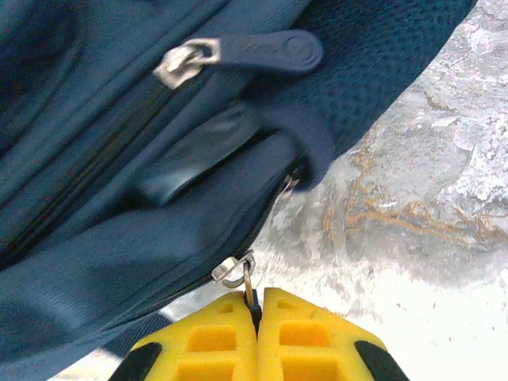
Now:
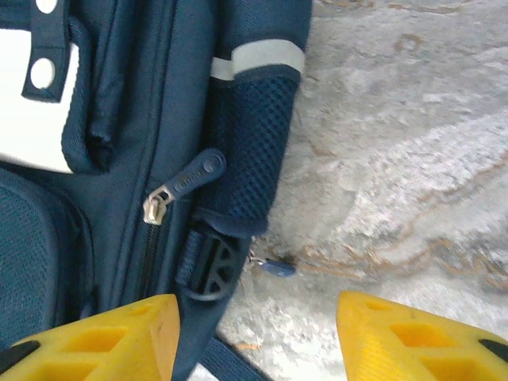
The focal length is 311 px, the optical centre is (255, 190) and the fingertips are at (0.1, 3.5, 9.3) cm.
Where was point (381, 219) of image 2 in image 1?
[496, 183]
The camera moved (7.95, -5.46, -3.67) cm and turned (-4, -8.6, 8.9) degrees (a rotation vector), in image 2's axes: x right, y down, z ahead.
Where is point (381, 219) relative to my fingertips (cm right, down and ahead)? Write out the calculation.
In image 1: (496, 183)
Lens distortion: small
With the camera's turn undone = (496, 183) rotated by (4, 8.6, -8.9) degrees = (577, 112)
Shift in x = 577 - 381 = 196 px
Pixels from centre = 577 - 255 = 322 px
Depth = (focal length * move right - pixels from centre * move ahead) / shift = (311 * 7.95 - 322 * (-3.67)) / 196 = (2472.45 - (-1181.74)) / 196 = 3654.19 / 196 = 18.6 cm
Right of the camera = (x - centre x) * depth / focal length = (381 - 255) * 18.6 / 311 = 7.5 cm
Down from the camera = (y - centre y) * depth / focal length = (219 - 190) * 18.6 / 311 = 1.7 cm
Offset = (right, down, depth) - fingertips = (7.5, 1.7, 18.6) - (0.1, 3.5, 9.3) = (7.4, -1.8, 9.3) cm
Between the fingers? no
